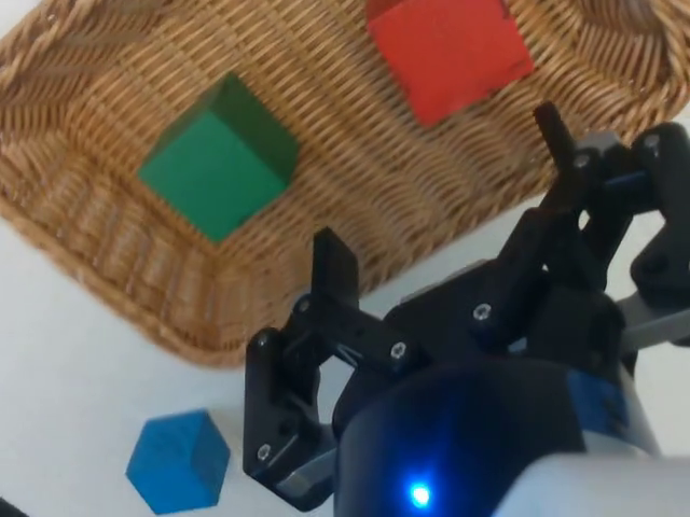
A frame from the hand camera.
How far is it from the green block at column 223, row 161 over to the blue block at column 180, row 457? (Unit: mm) Return JSON.
=> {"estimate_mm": 245}
In the real world, how wide is the green block at column 223, row 161? (Unit: mm) Return JSON.
=> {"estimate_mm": 66}
